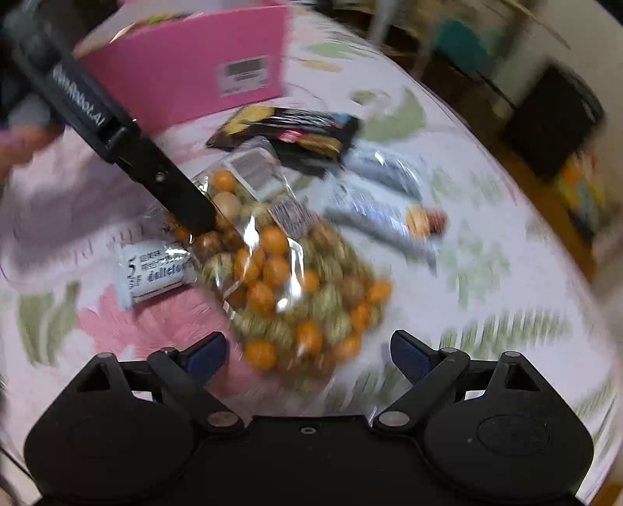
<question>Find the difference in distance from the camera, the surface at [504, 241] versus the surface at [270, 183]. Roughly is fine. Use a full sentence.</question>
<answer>The surface at [504, 241] sits deeper in the scene than the surface at [270, 183], by 3 inches.</answer>
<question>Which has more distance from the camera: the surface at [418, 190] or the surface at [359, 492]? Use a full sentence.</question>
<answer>Between the surface at [418, 190] and the surface at [359, 492], the one that lies farther from the camera is the surface at [418, 190].</answer>
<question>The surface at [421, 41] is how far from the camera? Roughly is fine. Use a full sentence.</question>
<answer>Looking through the camera, the surface at [421, 41] is about 40 inches away.</answer>
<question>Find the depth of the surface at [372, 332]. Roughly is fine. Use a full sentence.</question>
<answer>Along the camera's viewing axis, the surface at [372, 332] is 7 inches out.</answer>
